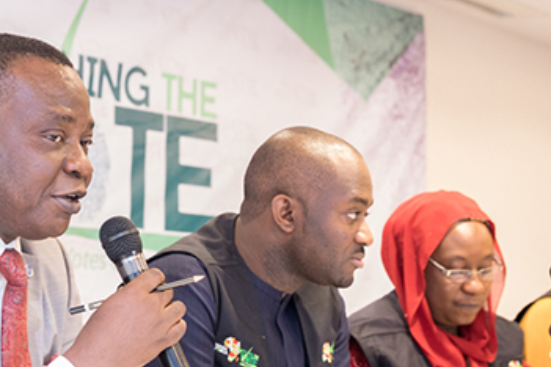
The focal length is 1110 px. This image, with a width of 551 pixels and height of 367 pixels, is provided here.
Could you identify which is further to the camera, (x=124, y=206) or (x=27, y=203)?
(x=124, y=206)

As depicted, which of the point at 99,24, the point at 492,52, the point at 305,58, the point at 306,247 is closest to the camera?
the point at 306,247

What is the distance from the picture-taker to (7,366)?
172 centimetres

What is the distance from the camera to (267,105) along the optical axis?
4.49 m

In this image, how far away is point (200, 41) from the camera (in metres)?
4.22

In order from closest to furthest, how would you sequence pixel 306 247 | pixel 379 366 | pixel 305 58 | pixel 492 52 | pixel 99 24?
pixel 306 247, pixel 379 366, pixel 99 24, pixel 305 58, pixel 492 52

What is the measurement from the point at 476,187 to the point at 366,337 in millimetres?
2937

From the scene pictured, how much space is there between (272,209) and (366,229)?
21 centimetres

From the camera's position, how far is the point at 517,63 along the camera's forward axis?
5.83m

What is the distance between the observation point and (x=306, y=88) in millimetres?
4636

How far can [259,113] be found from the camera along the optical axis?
4455 mm

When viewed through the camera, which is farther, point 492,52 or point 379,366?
point 492,52

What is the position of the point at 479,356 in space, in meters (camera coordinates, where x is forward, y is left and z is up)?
(2.91, -0.54, -0.46)

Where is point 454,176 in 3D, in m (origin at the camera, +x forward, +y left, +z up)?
(5.41, -0.88, 0.03)

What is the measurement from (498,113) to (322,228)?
3552 mm

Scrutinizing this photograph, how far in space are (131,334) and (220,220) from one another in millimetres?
890

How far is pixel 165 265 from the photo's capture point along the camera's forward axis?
2.30 meters

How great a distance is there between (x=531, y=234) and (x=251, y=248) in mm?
3868

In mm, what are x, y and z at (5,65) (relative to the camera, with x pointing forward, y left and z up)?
(1701, 406, 179)

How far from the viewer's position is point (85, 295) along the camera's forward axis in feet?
12.8

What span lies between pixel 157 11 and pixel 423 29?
1.58m

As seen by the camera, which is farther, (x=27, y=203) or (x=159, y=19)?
(x=159, y=19)

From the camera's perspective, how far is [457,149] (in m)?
5.43
